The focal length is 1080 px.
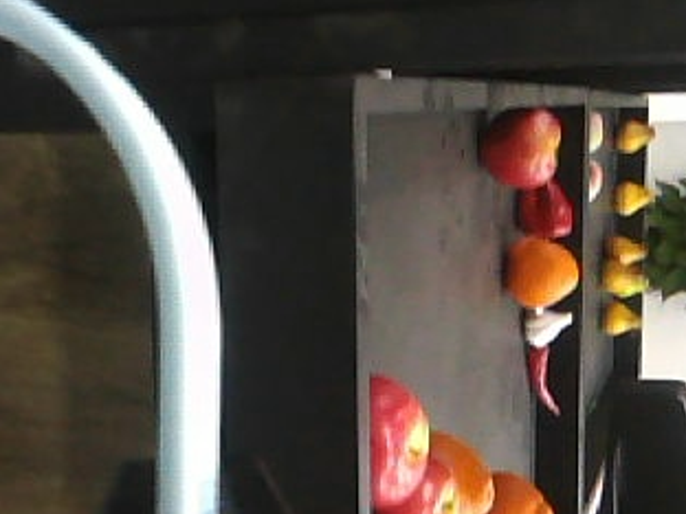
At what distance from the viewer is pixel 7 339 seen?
867 millimetres

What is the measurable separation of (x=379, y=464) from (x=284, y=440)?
0.290 feet

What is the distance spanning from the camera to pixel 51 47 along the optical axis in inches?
4.55

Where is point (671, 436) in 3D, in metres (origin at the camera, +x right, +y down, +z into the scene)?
(0.105, 0.059, 0.375)

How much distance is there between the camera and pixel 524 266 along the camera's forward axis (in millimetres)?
1609

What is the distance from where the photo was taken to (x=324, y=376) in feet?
2.372

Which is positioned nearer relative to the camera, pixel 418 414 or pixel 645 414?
pixel 645 414

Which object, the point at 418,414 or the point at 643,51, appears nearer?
the point at 643,51

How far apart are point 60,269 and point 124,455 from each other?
0.157 meters

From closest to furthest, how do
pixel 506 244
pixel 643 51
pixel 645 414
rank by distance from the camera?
pixel 645 414 < pixel 643 51 < pixel 506 244

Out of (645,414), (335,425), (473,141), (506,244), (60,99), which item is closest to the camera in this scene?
(645,414)

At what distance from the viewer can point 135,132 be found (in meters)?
0.111

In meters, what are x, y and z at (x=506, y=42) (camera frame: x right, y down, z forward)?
(0.100, -0.133, 0.700)

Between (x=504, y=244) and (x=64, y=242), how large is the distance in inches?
34.98

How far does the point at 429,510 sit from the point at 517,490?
0.535 m

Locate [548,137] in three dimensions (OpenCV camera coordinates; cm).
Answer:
(25.4, -15.0, 142.1)

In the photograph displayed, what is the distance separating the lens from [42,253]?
0.845 m

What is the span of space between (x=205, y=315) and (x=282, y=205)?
615 mm

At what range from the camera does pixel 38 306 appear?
85.2 cm

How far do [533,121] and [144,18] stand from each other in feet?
2.366

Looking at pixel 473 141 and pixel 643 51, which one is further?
pixel 473 141

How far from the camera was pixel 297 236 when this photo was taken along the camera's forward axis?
71.7 cm

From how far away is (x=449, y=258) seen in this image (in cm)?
128.1
